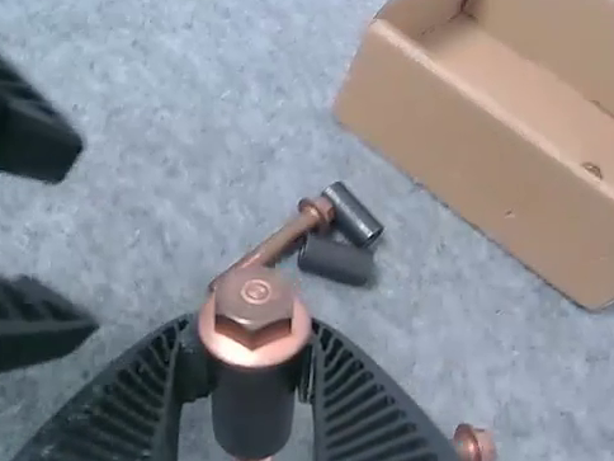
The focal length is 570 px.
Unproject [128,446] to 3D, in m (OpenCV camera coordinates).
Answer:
(-0.026, 0.032, 0.085)

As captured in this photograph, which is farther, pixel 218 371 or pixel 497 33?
pixel 497 33

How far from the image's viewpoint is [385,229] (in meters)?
0.31

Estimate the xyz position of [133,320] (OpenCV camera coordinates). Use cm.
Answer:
(-7.5, 3.9, 24.5)

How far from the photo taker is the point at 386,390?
0.10 metres

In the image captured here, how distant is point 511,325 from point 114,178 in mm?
216

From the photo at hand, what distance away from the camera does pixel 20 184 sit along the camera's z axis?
26.4 cm

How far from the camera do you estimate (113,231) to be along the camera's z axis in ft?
0.87

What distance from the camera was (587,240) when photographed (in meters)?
0.29

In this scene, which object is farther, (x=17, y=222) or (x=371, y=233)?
(x=371, y=233)

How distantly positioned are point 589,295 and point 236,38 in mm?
255

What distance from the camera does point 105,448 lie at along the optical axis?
8.5 centimetres

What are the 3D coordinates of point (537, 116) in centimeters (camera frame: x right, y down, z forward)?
(16.3, -8.1, 41.1)

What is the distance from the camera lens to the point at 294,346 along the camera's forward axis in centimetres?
11.2

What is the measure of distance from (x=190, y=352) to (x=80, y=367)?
0.456 ft

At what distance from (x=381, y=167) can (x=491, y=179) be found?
0.208 feet

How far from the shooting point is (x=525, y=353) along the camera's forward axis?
29.6cm

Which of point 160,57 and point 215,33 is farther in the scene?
point 215,33

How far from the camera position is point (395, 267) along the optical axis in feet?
0.99

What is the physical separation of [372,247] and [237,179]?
0.08 metres

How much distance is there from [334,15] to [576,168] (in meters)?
0.21

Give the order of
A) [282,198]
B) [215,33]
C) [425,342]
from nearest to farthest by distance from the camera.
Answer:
[425,342] → [282,198] → [215,33]

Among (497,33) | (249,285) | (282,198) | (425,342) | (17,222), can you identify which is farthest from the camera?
(497,33)
